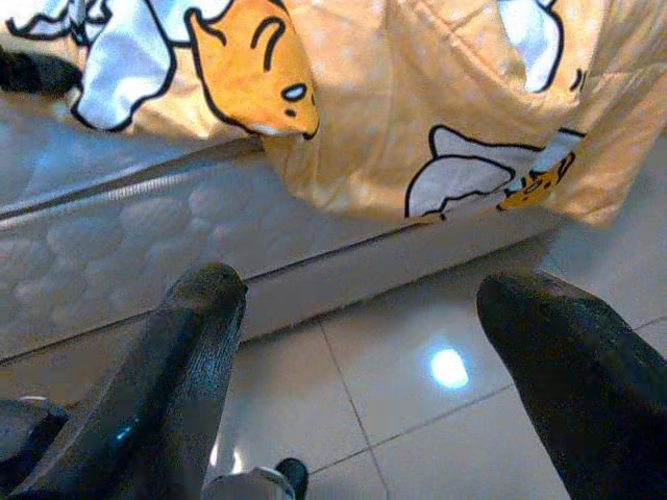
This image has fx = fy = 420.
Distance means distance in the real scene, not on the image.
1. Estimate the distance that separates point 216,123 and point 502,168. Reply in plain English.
Somewhere around 12.1 inches.
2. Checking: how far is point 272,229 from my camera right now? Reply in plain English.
About 20.0 inches.
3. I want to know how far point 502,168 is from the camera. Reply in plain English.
I'd estimate 18.1 inches.
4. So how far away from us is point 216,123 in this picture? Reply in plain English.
That's 12.9 inches.
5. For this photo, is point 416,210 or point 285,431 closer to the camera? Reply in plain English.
Point 416,210 is closer to the camera.
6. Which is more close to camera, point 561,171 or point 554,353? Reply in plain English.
It's point 554,353.
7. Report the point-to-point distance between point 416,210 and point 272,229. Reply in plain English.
About 6.8 inches, straight-line.
